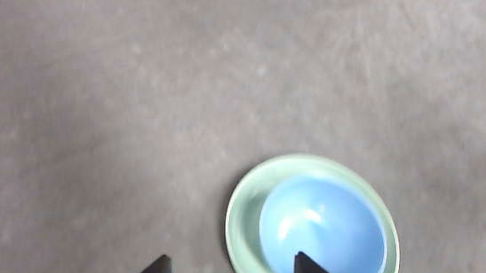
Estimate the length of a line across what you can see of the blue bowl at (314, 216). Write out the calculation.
Real span ≈ 13.3 cm
Edge pixels: (259, 224), (386, 243)
Span in pixels = √((386 − 259)² + (243 − 224)²) = 128 px
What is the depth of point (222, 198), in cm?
47.6
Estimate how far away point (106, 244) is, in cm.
42.6
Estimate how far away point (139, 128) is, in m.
0.50
